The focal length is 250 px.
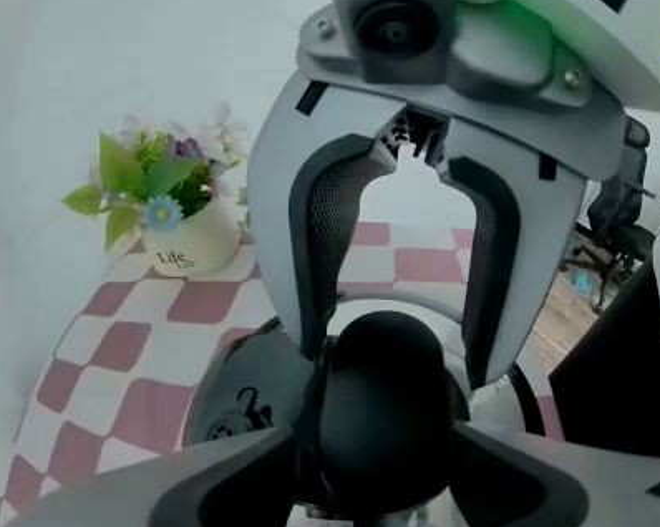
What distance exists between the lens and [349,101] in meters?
0.092

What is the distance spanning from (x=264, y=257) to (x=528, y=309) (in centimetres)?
12.0

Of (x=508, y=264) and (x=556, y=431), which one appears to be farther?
(x=556, y=431)

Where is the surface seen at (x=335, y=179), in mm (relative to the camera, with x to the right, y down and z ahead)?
(2, -37, 111)

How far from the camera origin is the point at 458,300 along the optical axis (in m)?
0.242

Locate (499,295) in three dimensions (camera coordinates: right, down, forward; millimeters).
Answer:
(70, 12, 89)

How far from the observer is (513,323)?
8.8 centimetres

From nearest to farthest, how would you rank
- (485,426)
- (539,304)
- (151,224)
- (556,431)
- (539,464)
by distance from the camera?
(539,464) < (485,426) < (539,304) < (556,431) < (151,224)

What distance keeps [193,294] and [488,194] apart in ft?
1.029

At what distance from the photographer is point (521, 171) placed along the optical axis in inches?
2.97

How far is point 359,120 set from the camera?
9.2 centimetres

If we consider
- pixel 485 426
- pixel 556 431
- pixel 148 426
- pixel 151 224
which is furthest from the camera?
pixel 151 224

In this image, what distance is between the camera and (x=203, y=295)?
288 millimetres

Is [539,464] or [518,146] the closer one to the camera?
[539,464]

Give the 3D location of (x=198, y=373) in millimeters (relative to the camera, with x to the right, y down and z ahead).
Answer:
(-126, 98, 210)

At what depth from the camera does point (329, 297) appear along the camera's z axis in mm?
122

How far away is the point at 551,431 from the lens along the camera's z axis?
12.4cm

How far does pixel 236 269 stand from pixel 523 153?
1.023 ft

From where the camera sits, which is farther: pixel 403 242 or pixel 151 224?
pixel 403 242

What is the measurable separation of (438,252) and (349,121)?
25.4 cm

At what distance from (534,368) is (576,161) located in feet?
0.661

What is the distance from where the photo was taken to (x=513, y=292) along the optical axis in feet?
0.283

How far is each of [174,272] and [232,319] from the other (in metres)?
0.122
